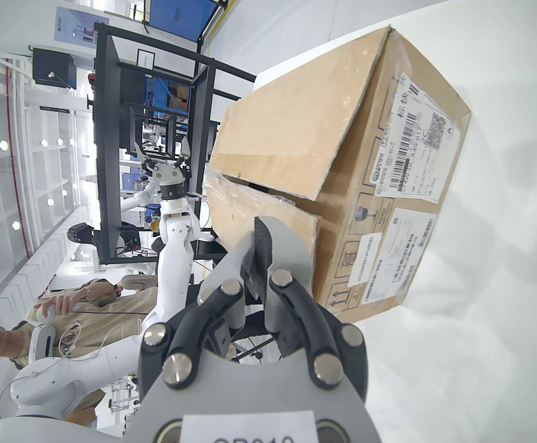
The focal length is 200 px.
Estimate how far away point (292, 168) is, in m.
0.161
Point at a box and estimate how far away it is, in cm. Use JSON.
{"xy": [366, 156], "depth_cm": 13.8}
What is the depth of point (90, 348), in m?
0.731
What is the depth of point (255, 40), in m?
1.896
